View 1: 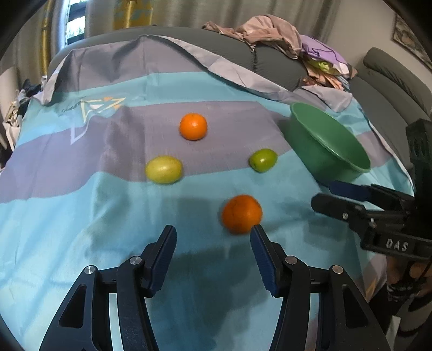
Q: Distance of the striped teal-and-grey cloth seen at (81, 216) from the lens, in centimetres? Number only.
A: 13.0
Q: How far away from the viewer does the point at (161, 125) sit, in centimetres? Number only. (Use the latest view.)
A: 26.6
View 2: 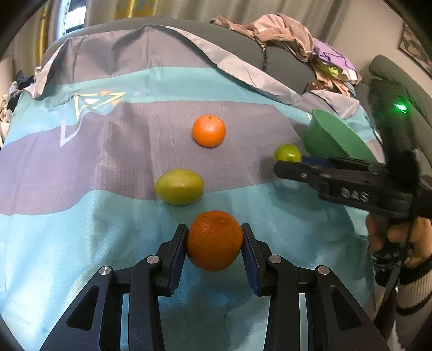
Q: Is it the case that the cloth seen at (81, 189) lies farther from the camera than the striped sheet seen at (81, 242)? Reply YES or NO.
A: YES
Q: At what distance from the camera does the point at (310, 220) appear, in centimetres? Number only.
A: 18.2
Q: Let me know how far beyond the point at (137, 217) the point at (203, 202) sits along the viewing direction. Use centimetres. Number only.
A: 3.3
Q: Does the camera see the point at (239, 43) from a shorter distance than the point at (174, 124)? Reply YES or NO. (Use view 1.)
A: NO
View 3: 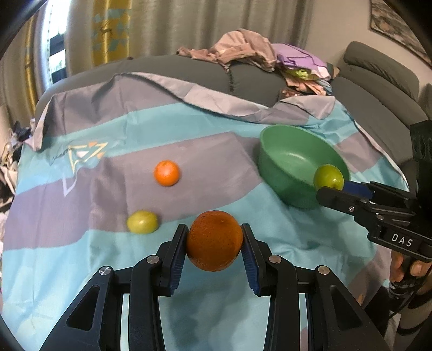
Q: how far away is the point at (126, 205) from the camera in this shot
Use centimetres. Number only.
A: 24.9
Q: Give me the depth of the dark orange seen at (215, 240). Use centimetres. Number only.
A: 9.1
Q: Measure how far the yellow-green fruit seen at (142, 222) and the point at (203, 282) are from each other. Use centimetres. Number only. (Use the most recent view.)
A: 11.1
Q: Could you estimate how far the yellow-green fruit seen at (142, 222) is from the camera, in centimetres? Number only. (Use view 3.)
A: 20.4
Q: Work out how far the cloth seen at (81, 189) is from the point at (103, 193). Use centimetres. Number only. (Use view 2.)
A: 4.0
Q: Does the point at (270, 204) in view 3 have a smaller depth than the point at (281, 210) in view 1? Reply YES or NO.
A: NO
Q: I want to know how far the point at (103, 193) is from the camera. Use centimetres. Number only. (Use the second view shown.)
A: 12.1
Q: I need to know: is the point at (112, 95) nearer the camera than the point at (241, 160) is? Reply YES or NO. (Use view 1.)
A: NO
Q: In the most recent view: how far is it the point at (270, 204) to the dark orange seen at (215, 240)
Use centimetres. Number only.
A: 18.1
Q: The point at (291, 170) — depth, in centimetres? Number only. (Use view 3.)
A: 35.2
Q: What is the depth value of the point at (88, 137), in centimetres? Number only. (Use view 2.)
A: 16.9
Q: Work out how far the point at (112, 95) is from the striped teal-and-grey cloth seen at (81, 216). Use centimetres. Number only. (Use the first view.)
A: 35.8
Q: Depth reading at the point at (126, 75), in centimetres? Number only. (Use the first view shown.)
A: 37.1
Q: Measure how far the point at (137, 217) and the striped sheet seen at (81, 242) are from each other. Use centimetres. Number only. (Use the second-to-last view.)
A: 6.0
